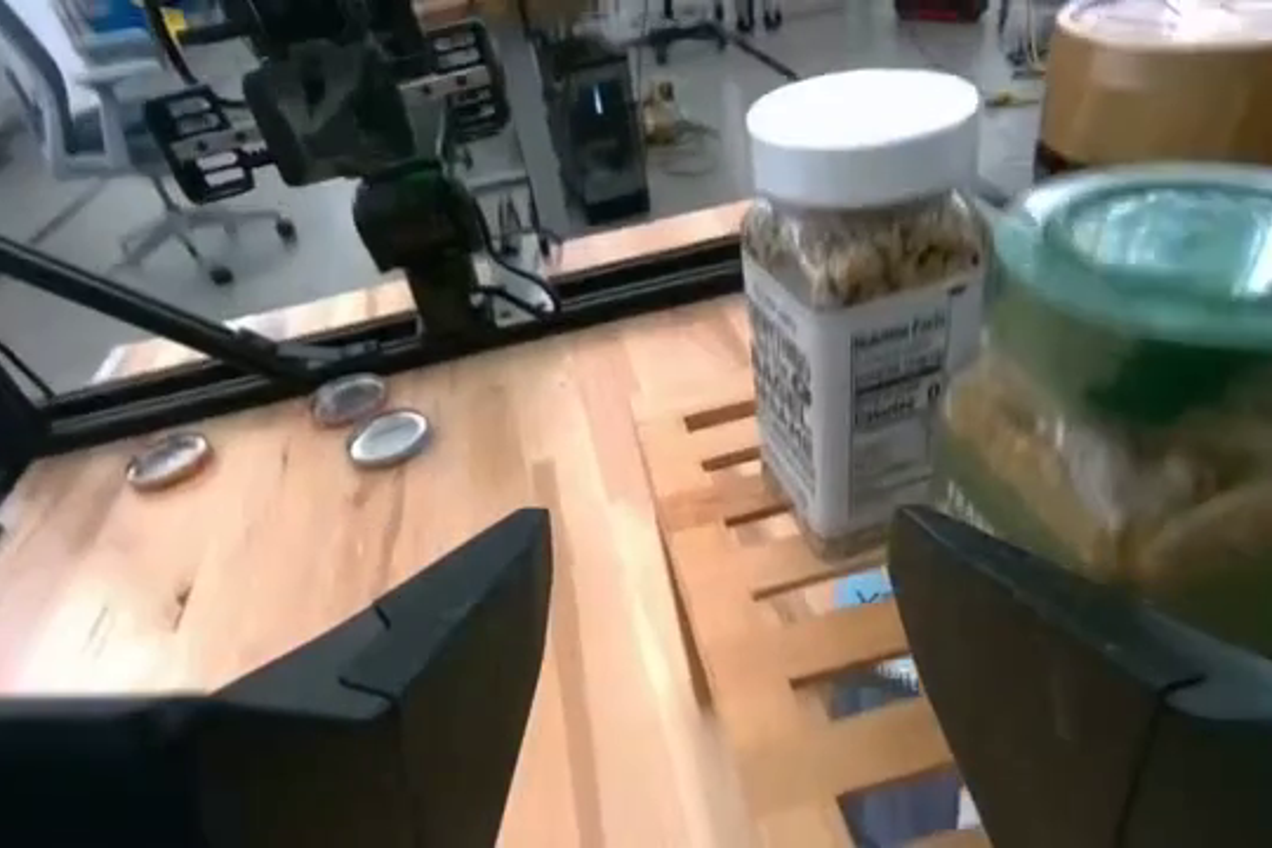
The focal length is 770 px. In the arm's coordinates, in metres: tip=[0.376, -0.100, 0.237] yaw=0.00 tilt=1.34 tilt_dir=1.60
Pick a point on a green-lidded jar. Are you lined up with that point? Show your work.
Green-lidded jar: pixel (1176, 403)
Going straight down, the gripper lands at: (757, 821)
Offset right in the image ≈ 0.053 m
Offset up in the image ≈ -0.007 m, after correcting for the viewing angle (in raw pixels, the point is above the landing spot)
Image right, in the arm's axes = (cos(yaw), sin(yaw)) = (cos(0.00), sin(0.00)) = (1.000, 0.000)
Image up, in the arm's axes = (-sin(yaw), cos(yaw)) = (0.000, 1.000)
Move = offset right · image right + offset up · image up = 0.053 · (1.000, 0.000) + (-0.007) · (0.000, 1.000) = (0.053, -0.007) m
Target = tip + move = (0.376, -0.100) + (0.053, -0.007) = (0.429, -0.107) m
Distance to move = √(0.053² + (-0.007)²) = 0.053 m
Lined up (within 0.02 m)? 0.053 ≥ 0.02, so no
